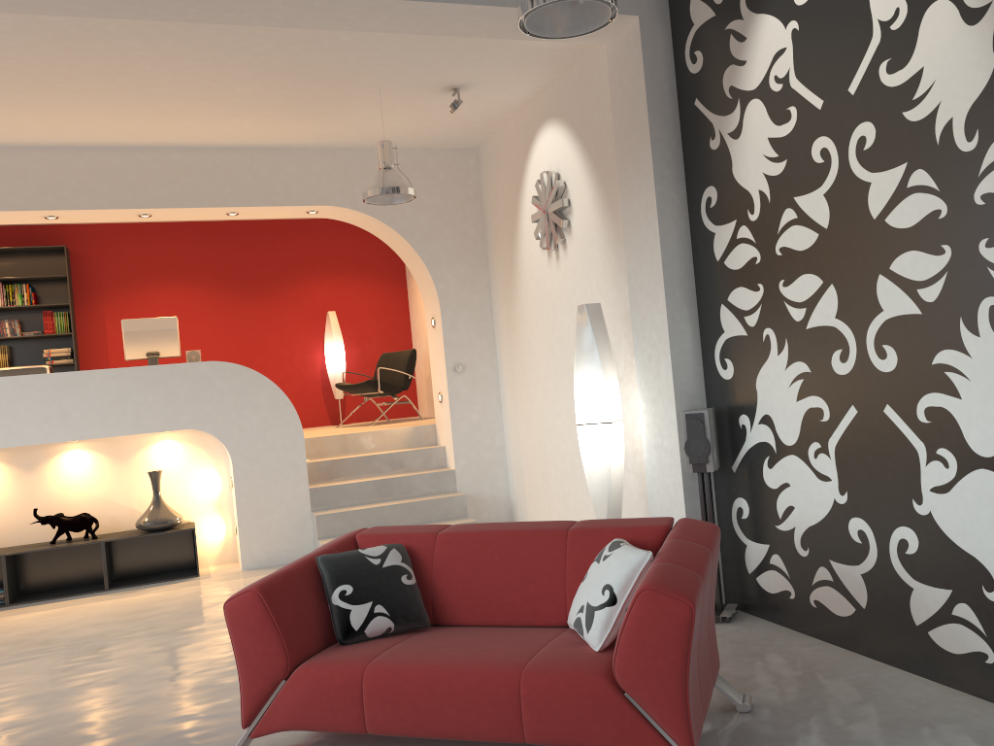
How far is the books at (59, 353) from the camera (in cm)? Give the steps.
Opposite edges: (43, 353), (72, 352)
True size ~ 30.6 cm
Size in the image = sqrt((72 - 43)**2 + (353 - 352)**2) = 29 px
Focal length ~ 860 px
Depth = focal length * true size / size in the image = 860 * 30.6 / 29 = 907.4 cm
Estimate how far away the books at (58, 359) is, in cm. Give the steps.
Opposite edges: (44, 360), (72, 359)
True size ~ 30.8 cm
Size in the image = sqrt((72 - 44)**2 + (360 - 359)**2) = 28 px
Depth = focal length * true size / size in the image = 860 * 30.8 / 28 = 946.0 cm
